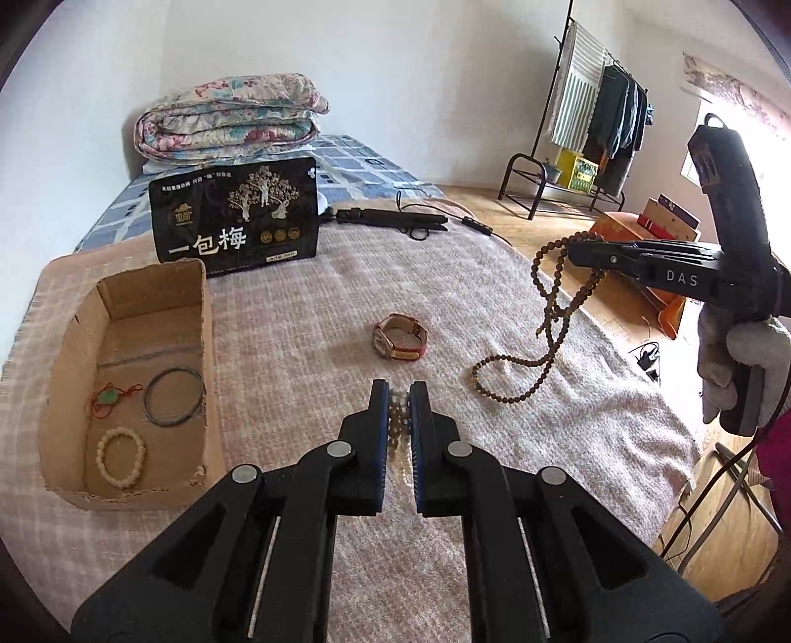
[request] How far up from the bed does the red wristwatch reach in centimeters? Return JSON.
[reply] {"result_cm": 2.1}
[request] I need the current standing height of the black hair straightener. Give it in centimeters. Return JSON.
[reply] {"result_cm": 2.1}
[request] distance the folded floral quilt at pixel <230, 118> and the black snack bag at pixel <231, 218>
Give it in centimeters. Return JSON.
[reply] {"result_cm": 81.6}
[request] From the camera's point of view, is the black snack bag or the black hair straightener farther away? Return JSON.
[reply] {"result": "black hair straightener"}
